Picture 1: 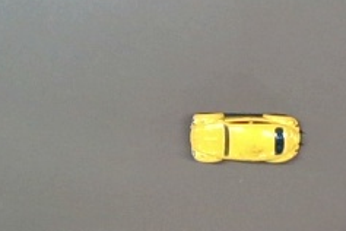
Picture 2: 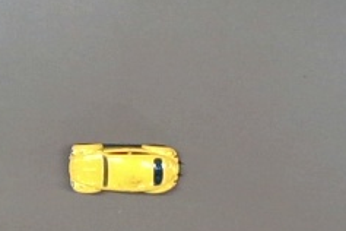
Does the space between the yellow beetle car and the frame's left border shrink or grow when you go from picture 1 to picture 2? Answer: Shrink
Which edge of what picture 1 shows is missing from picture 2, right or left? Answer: Left
